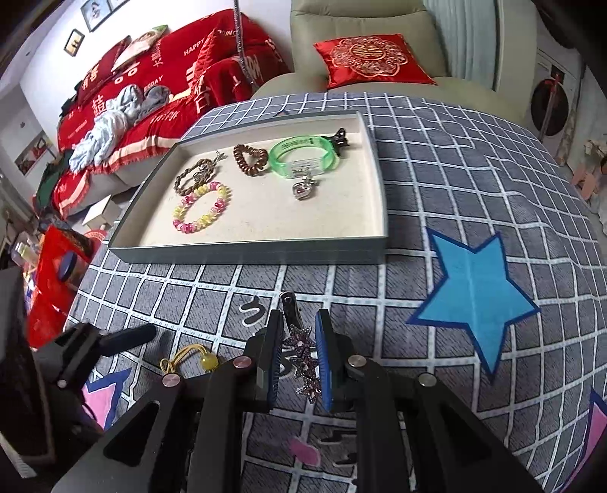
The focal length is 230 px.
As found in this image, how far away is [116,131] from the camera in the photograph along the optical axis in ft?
2.885

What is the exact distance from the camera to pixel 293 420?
0.127 meters

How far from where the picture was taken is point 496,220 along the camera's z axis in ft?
0.558

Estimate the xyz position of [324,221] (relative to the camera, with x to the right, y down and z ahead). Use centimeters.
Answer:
(2.5, -3.3, 20.5)

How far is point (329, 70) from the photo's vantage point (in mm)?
708

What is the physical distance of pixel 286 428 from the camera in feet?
0.408

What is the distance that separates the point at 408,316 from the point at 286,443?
0.122 m

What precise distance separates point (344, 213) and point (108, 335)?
23.0 centimetres

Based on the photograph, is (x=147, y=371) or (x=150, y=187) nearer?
(x=147, y=371)

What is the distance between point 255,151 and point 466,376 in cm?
31.9

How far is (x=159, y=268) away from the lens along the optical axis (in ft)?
0.718

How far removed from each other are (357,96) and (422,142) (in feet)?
0.645

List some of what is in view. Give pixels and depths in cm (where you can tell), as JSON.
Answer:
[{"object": "brown coil tie", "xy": [250, 157]}, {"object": "blue star", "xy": [474, 292], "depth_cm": 14.4}, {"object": "sparkly star hair clip", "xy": [302, 353], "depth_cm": 12.2}, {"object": "green bangle", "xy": [304, 157]}, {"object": "pink-and-yellow bead bracelet", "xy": [201, 209]}]

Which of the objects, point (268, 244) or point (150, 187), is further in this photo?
point (150, 187)

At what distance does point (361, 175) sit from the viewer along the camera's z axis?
9.02 inches

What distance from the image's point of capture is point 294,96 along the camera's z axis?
39.6cm

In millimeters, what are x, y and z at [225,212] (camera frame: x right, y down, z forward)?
(-76, -49, 235)

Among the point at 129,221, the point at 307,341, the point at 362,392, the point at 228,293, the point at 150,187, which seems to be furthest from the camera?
the point at 150,187
